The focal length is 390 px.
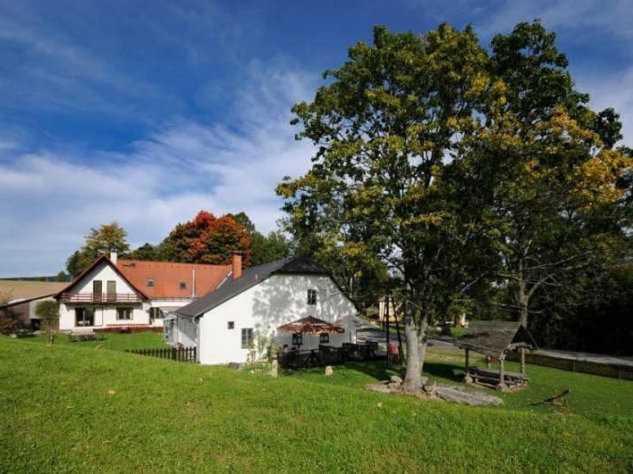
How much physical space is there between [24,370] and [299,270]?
17487mm

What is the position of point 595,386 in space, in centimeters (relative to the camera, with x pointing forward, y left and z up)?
(2003, -1441, -772)

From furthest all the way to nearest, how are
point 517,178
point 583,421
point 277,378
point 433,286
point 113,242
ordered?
1. point 113,242
2. point 433,286
3. point 517,178
4. point 277,378
5. point 583,421

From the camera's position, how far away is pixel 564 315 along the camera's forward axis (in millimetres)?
35016

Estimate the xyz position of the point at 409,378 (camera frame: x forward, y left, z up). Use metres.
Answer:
(16.94, -4.05, -6.11)

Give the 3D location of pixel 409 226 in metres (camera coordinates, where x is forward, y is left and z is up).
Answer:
(15.96, -3.82, 0.44)

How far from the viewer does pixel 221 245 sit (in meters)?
62.7

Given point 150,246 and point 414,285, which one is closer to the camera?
point 414,285

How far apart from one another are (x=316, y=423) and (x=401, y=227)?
31.7ft

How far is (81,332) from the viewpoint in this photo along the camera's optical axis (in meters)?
38.1

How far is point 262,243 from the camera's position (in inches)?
2904

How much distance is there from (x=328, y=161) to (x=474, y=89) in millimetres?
6195

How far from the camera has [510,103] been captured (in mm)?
18631

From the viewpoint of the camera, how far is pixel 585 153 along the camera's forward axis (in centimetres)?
1462

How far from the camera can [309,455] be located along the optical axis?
6.61 metres

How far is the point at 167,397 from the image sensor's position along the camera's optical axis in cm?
892

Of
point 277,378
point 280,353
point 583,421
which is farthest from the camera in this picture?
point 280,353

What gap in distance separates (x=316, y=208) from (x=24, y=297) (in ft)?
155

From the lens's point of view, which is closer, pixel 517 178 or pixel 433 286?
pixel 517 178

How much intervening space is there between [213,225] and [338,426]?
193 feet

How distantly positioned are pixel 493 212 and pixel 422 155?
3.68 meters

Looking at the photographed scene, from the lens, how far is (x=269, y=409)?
27.8 feet
